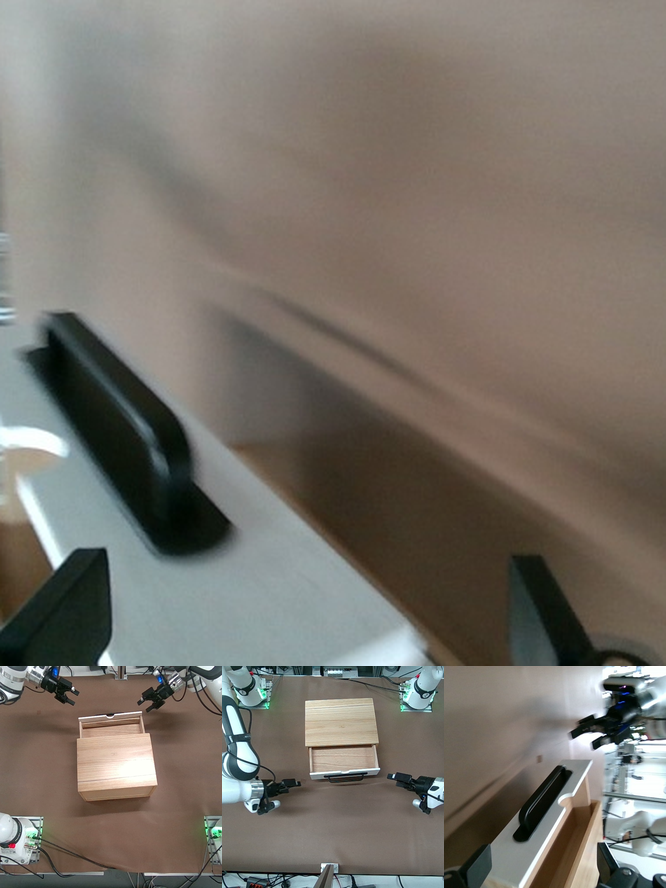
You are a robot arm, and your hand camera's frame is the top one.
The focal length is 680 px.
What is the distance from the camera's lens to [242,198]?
472 mm

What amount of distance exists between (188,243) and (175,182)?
0.170 ft

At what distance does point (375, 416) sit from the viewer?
38.6cm

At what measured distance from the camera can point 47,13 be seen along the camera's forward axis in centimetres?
77.1

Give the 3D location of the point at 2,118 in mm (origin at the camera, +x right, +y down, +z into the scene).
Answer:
(-500, -326, 1032)

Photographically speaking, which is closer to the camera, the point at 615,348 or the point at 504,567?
the point at 615,348

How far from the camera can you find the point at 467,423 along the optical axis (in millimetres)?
326

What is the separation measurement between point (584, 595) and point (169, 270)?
0.433 m

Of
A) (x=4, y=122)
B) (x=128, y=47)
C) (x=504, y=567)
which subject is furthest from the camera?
(x=4, y=122)

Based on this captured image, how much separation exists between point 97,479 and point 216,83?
1.056ft

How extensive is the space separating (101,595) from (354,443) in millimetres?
265

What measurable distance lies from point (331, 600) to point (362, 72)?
0.861ft

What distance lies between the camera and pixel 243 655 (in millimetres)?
179

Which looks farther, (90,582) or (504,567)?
(504,567)

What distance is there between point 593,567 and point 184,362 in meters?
0.408

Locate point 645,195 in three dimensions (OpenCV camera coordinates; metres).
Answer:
(0.112, -0.049, 0.235)

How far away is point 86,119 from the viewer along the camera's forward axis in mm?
721

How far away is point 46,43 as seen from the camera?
2.608 ft

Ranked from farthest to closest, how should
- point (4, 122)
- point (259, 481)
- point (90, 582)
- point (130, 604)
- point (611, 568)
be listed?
point (4, 122)
point (611, 568)
point (259, 481)
point (130, 604)
point (90, 582)

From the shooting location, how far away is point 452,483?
34.2 centimetres

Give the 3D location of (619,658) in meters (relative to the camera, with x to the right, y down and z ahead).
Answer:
(0.046, 0.052, 0.106)

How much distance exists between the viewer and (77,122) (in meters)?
0.745
